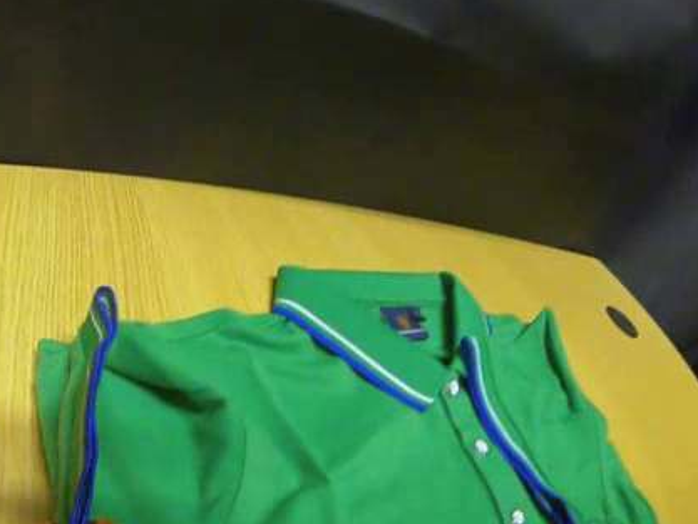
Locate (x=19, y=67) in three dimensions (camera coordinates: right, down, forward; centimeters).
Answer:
(-18.0, -13.9, 25.5)

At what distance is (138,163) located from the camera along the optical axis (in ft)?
1.123

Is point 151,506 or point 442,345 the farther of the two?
point 442,345

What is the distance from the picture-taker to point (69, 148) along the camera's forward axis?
311 mm

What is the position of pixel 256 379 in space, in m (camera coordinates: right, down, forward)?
(-0.039, 0.059, 0.232)

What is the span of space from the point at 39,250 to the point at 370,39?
0.265m

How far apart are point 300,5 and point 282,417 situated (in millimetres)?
268

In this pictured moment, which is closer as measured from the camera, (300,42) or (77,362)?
(77,362)

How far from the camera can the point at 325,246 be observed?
379 millimetres

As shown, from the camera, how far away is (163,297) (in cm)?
25.7

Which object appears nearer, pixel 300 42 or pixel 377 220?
pixel 300 42

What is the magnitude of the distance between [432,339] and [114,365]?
0.676ft

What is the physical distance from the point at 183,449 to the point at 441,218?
38.6 centimetres

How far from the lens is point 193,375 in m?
0.213

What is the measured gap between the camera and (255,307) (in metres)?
0.286

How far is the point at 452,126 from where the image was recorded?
16.88 inches

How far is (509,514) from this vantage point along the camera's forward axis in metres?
0.237

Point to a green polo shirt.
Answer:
(352, 501)
